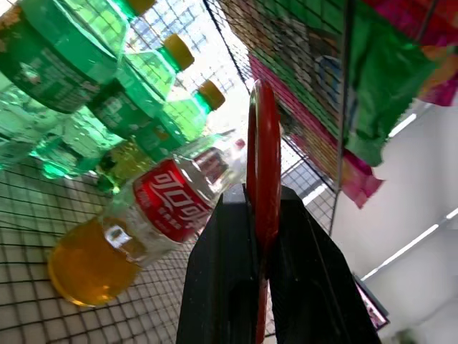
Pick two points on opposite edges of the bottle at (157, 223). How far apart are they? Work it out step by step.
Real size ≈ 5.6 cm
Edges: (126, 183), (176, 248)
Apparent size = √((176 − 126)² + (248 − 183)²) = 82 px
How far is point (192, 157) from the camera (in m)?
0.178
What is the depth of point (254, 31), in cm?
24.6
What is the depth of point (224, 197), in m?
0.079
